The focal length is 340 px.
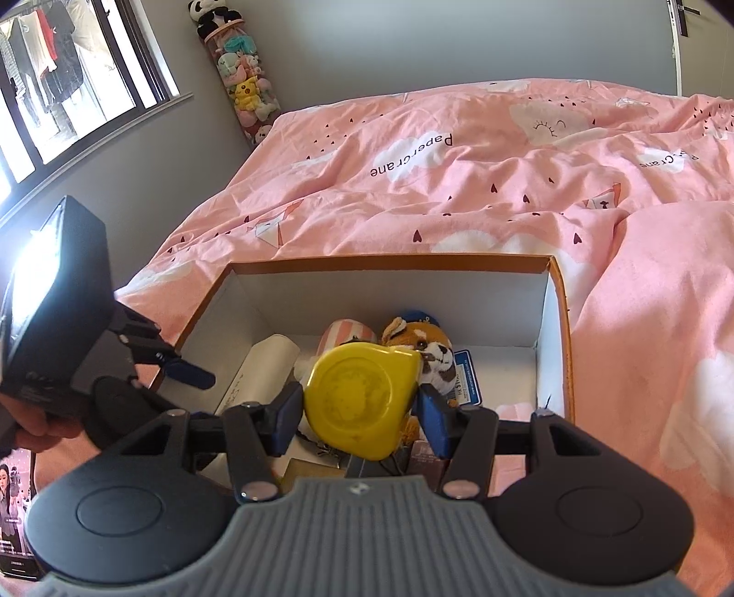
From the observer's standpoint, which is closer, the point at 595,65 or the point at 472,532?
the point at 472,532

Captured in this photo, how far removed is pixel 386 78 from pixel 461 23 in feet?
1.76

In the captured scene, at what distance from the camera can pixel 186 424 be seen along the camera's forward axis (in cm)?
8.0

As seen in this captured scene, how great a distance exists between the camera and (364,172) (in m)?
0.64

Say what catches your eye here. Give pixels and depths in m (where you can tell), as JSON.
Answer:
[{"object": "pink duvet", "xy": [505, 184], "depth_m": 0.465}, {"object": "window", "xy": [69, 83]}, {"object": "yellow tape measure", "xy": [363, 400], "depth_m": 0.138}, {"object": "orange plush fox", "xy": [427, 345]}]

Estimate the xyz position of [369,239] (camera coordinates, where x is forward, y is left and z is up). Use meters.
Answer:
(0.406, -0.008, 0.083)

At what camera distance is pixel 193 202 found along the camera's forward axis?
1.65 meters

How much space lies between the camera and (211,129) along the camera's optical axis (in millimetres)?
1662

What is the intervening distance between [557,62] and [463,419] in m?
1.95

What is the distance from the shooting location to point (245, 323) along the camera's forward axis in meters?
0.35

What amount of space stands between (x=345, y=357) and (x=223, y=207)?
67.7cm

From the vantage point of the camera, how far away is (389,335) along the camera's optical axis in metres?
0.28

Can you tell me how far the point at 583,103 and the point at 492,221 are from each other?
619 millimetres

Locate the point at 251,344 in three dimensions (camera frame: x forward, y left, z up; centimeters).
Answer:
(36.5, 12.3, -3.8)

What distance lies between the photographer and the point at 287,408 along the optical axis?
0.366ft

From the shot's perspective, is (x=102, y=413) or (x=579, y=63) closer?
(x=102, y=413)

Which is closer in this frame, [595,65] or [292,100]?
[595,65]

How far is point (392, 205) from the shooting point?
0.53m
